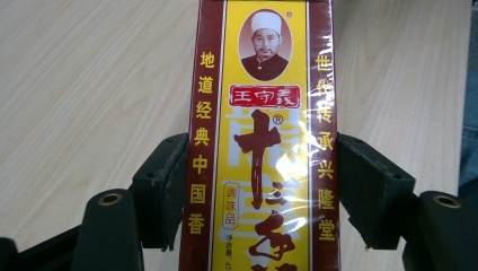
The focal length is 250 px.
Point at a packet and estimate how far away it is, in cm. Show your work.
Location: (260, 218)
Opposite edges: (189, 135), (336, 135)
Apparent span = 336 - 189 = 147 px
Real span ≈ 5.1 cm
Distance from the camera = focal length * real span / apparent span = 250 * 5.1 / 147 = 8.7 cm
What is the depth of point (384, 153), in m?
0.170
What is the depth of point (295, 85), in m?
0.088
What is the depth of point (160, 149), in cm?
8.0
